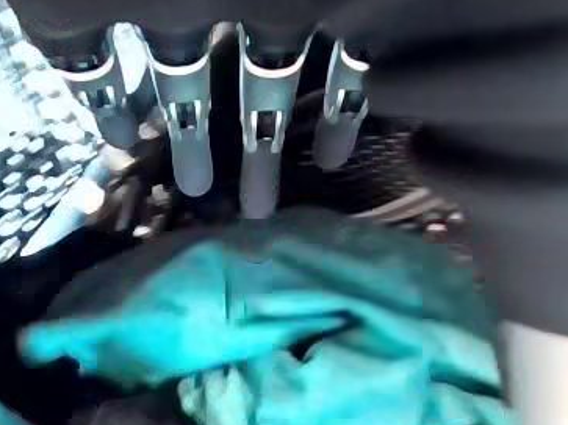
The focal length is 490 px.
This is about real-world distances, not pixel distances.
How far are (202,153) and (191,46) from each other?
57 millimetres

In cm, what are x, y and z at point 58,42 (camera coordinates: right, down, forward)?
(-4.8, -3.6, 10.5)

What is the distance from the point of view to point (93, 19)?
0.092 meters

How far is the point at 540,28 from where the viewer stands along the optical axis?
47mm

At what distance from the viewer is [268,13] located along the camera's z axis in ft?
0.245

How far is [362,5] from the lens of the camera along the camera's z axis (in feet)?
0.193

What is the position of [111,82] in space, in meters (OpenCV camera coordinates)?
(-0.046, -0.035, 0.132)

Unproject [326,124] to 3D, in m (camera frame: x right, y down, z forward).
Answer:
(0.013, -0.028, 0.162)

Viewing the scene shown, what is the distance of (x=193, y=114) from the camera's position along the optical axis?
14.2 cm

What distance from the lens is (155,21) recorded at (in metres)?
0.086

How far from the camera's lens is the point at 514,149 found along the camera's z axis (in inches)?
2.13

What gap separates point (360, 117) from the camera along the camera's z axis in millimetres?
156

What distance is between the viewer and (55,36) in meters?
0.101

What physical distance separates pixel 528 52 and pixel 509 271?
28mm

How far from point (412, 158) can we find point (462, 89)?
19 mm

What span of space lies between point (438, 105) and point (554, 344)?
34 millimetres

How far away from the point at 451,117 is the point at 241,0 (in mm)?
37
